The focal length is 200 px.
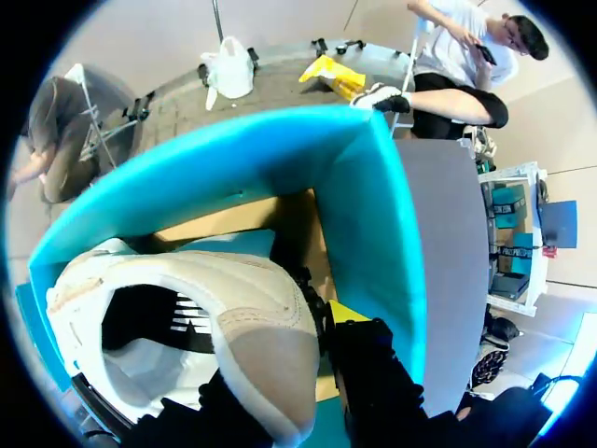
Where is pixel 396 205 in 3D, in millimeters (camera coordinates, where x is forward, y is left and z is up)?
(71, -33, 9)

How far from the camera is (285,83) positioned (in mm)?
983

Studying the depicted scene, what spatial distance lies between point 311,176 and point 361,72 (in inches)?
60.18

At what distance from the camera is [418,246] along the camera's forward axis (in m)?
0.071

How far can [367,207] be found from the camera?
95 millimetres

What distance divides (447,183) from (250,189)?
28.2 cm

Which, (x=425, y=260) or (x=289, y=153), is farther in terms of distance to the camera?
(x=425, y=260)

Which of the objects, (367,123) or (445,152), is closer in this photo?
(367,123)

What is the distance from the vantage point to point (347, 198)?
0.117m

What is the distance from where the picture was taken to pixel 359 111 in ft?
0.220

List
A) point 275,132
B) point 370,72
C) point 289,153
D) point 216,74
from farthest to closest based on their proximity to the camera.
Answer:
point 370,72
point 216,74
point 289,153
point 275,132

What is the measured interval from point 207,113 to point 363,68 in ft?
3.845

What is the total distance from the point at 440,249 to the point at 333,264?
0.578ft

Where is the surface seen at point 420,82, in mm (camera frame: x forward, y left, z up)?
(603, -494, 669)

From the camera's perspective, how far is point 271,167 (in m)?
0.107

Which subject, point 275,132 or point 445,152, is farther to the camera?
point 445,152

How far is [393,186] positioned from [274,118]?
0.167ft

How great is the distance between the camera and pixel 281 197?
0.639ft

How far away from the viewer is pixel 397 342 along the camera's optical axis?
88 millimetres

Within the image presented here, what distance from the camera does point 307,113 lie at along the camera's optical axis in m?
0.063

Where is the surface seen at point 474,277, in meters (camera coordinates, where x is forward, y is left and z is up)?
(0.258, -0.295, -0.087)

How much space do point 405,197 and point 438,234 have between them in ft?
0.750

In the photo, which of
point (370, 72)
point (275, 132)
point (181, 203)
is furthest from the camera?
point (370, 72)
